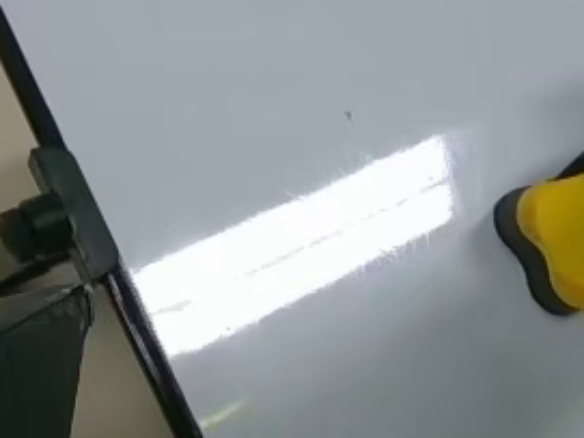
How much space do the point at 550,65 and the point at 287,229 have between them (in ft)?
0.351

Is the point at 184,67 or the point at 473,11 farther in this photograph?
the point at 473,11

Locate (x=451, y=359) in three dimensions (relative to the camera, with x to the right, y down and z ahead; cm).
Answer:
(4.1, 3.6, 21.8)

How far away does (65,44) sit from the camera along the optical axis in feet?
0.682

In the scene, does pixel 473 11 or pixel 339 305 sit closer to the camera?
pixel 339 305

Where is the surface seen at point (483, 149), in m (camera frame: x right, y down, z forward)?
(0.055, -0.020, 0.243)

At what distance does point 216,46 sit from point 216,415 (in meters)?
0.094

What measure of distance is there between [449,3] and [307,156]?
73mm

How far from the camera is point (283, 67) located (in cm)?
22.8

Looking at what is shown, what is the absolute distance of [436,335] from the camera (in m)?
0.219

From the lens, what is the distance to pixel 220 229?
0.207 metres

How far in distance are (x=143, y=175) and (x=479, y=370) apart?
0.099m

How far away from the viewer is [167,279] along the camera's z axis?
0.652 feet

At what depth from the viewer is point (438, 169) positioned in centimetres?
23.5

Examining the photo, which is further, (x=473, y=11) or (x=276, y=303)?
(x=473, y=11)

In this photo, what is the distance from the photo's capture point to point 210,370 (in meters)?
0.196

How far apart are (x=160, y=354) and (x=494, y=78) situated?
13.0 cm

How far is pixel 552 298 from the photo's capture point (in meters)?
0.227

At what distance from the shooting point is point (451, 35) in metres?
0.252

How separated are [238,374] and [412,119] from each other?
88 mm

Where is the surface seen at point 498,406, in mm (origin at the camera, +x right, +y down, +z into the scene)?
(53, 49, 219)
